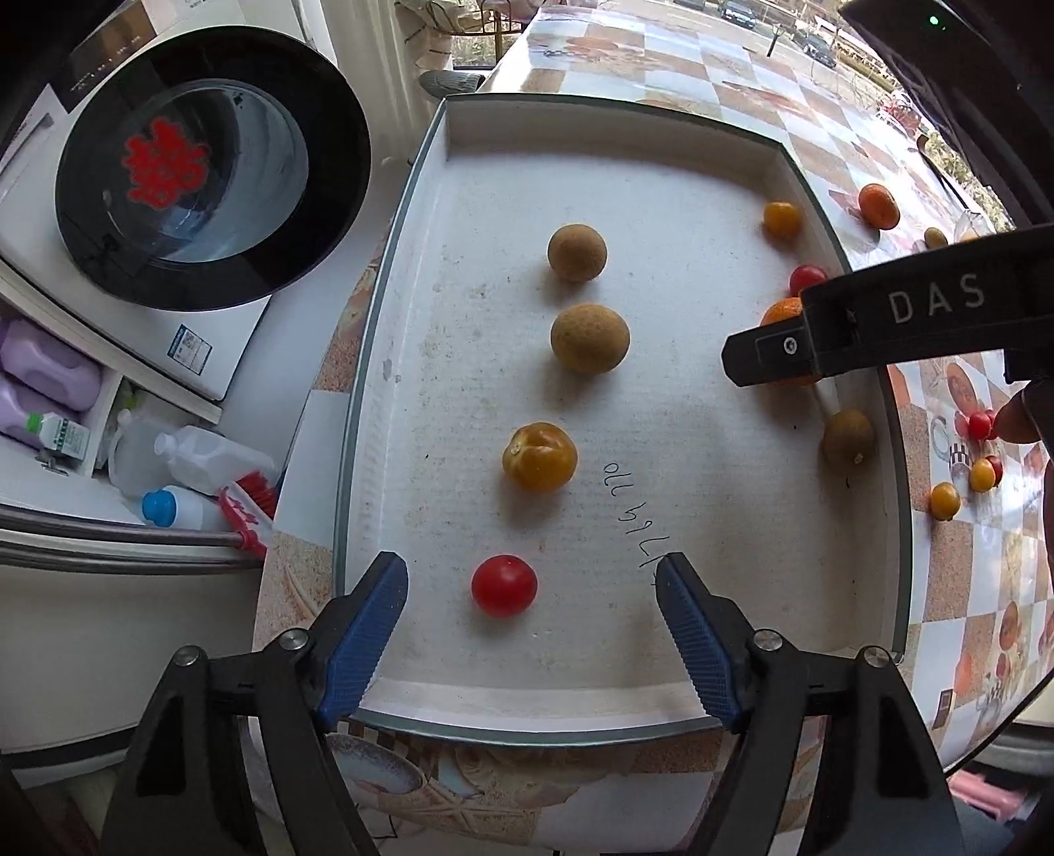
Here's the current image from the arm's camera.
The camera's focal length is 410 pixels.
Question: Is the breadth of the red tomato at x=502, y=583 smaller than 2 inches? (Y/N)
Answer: Y

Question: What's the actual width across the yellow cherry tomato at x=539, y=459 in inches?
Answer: 0.9 inches

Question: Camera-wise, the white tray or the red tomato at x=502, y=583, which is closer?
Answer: the red tomato

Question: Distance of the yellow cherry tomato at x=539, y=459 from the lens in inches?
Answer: 4.8 inches

